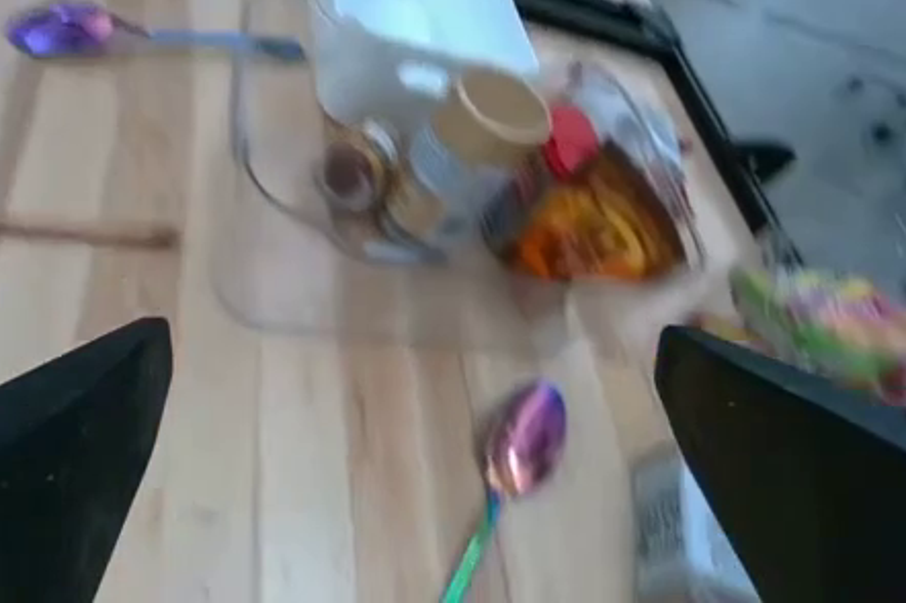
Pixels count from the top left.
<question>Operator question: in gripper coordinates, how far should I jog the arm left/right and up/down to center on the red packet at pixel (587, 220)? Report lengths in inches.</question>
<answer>right: 4.8 in; down: 2.7 in</answer>
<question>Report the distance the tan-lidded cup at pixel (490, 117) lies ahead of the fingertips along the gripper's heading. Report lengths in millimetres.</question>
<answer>approx. 257 mm</answer>
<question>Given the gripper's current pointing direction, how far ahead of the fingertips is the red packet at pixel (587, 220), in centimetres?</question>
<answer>approx. 26.8 cm</answer>
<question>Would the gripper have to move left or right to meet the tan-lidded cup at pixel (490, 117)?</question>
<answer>right</answer>
